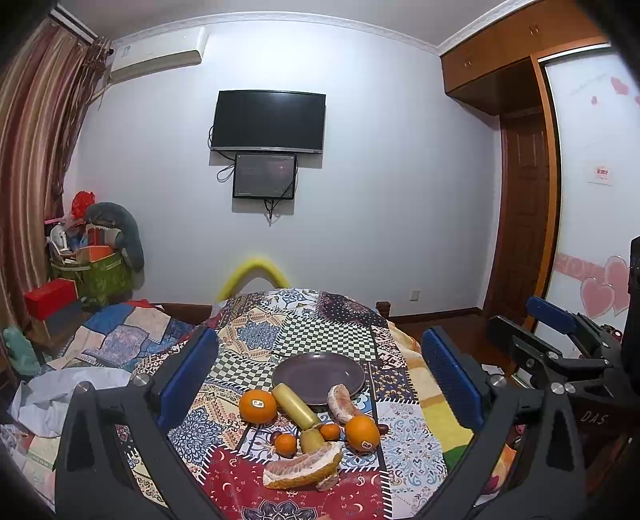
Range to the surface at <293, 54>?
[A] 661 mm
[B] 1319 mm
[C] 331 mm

B

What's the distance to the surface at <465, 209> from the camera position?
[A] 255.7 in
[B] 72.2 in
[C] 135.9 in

B

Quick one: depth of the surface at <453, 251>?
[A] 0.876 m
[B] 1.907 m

B

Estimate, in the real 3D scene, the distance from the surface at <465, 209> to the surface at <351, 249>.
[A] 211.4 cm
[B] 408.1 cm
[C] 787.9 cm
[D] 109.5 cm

D

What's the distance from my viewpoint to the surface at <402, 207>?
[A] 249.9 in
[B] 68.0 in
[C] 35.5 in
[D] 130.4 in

B

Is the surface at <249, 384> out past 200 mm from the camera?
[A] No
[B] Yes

B

